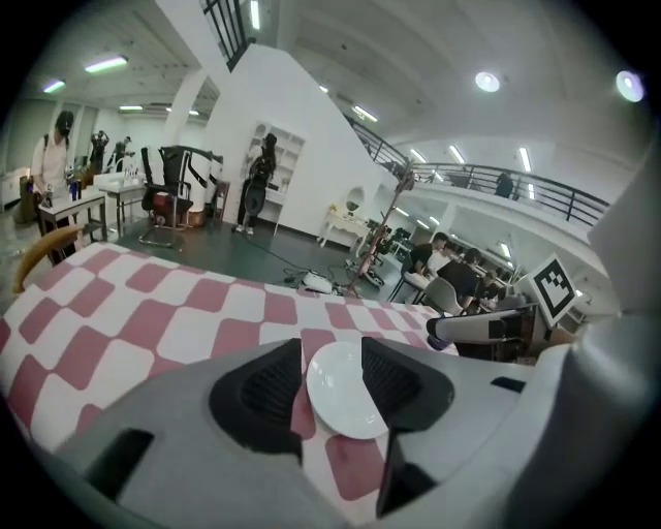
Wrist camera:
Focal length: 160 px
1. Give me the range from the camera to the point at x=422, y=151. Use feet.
18.9 feet
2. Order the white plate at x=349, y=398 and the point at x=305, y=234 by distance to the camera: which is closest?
the white plate at x=349, y=398
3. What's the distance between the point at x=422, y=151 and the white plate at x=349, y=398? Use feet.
29.2 feet
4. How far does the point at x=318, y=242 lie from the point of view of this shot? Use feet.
11.9 feet
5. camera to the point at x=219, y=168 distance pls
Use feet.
7.0 feet
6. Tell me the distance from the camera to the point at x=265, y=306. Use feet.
0.9 feet
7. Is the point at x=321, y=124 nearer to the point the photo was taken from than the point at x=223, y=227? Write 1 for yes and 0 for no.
0
